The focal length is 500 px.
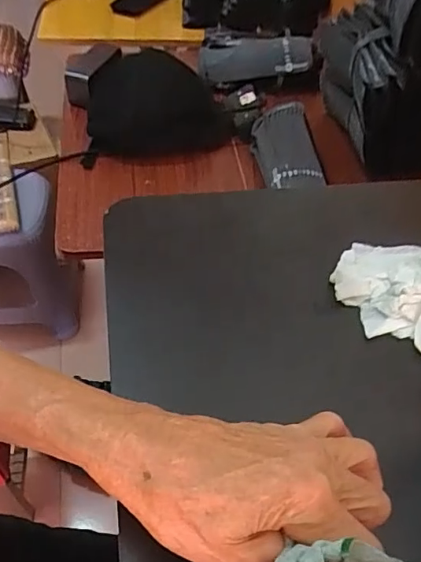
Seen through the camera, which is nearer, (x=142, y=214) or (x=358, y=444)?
(x=358, y=444)

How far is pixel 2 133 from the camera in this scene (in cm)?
152.0

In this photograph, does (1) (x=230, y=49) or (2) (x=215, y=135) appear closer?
(2) (x=215, y=135)

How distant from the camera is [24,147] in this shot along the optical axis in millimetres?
1528

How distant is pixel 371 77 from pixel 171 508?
2.264 ft

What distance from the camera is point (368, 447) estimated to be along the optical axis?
23.4cm

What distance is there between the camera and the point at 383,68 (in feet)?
2.44

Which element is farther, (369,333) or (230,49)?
(230,49)

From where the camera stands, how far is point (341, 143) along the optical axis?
105.5 centimetres

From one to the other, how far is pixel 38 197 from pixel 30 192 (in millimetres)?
19

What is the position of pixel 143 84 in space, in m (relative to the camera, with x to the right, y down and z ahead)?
(-0.116, -0.309, 0.946)

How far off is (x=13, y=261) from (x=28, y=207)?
12.4 centimetres

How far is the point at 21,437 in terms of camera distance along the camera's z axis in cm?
23.7

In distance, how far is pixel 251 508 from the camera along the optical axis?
17.8 centimetres

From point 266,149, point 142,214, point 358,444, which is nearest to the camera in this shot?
point 358,444

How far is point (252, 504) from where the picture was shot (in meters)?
0.18

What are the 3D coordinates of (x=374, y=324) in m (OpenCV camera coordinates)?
(0.110, 0.033, 0.344)

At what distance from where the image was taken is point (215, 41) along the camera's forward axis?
1078mm

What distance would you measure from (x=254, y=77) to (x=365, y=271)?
0.74 metres

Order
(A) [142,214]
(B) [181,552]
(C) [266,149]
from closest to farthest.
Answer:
(B) [181,552] → (A) [142,214] → (C) [266,149]

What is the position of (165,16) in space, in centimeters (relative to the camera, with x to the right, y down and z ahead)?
(-11.6, -60.9, 141.9)

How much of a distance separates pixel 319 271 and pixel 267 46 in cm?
77.4

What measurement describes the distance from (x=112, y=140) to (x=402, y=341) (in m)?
0.82
